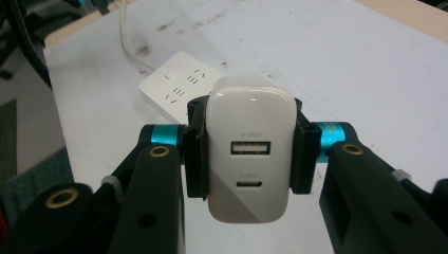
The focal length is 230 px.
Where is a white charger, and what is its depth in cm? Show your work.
Pixel: (250, 110)
Opposite edges: (208, 149), (292, 149)
Span in the image = 292 − 208 = 84 px
Real span ≈ 3.3 cm
Depth = focal length × real span / span in the image = 230 × 3.3 / 84 = 9.0 cm
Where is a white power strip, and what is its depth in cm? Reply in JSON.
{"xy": [182, 80], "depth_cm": 30.9}
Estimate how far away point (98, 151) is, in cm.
30.9
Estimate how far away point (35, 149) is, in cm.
113.5
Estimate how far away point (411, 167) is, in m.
0.231
